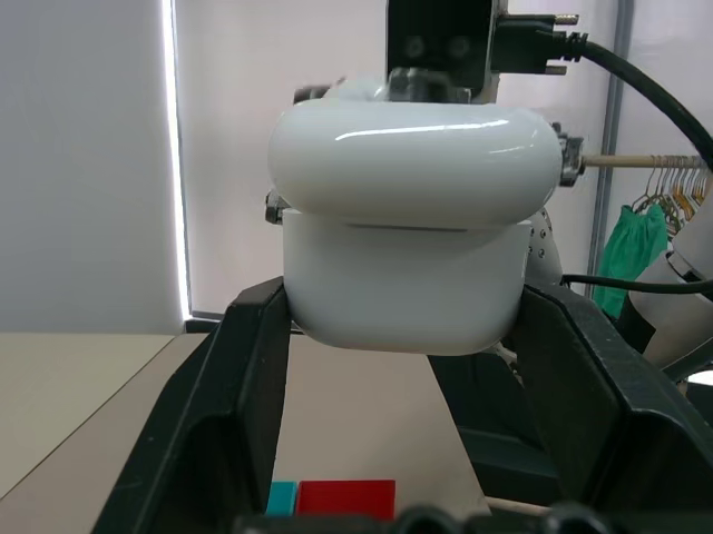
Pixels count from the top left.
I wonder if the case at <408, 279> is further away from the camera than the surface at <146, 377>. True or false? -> false
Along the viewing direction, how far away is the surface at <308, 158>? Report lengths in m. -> 0.071 m
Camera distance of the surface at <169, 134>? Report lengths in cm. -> 108.1 cm
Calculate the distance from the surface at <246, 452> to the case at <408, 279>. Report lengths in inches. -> 1.7 in
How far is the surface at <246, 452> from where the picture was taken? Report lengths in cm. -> 6.4 cm
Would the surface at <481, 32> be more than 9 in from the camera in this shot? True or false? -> false
